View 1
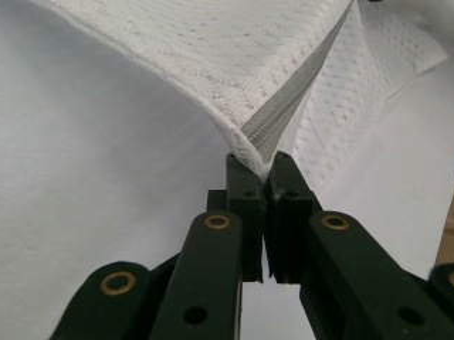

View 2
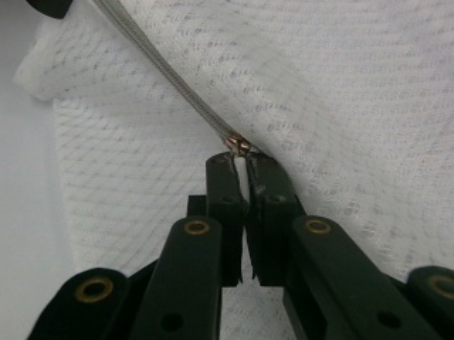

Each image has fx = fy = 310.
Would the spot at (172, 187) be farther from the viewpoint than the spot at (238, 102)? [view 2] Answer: yes
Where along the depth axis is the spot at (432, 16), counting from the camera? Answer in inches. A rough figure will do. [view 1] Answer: 11 inches
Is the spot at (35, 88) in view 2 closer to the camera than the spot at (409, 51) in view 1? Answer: yes
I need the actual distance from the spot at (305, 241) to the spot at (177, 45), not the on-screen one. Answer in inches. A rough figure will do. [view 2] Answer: 3 inches
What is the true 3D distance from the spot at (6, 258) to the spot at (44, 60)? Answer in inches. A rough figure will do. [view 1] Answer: 3 inches
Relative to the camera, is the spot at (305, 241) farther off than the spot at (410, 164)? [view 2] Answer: no
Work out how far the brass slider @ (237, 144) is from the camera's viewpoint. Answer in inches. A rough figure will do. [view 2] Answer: 4 inches
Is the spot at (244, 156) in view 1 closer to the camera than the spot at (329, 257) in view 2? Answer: no
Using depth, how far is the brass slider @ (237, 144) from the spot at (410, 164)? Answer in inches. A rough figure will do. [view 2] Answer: 3 inches
